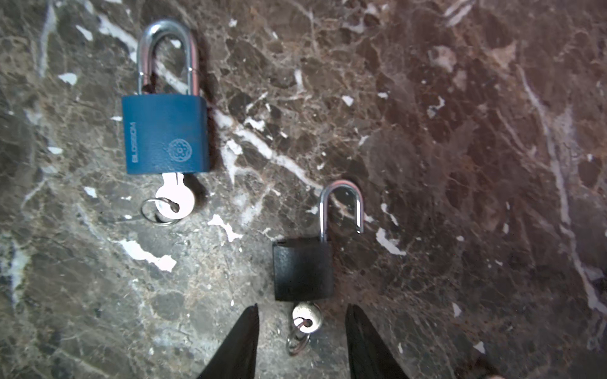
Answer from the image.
In a coordinate system for this image where y increases upward, would the key at x=174, y=190 get a higher y value than the shackle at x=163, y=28?
no
Reading the photo left to right like a line of English text, do you come to the dark padlock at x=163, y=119 after or before the photo's centre?
before
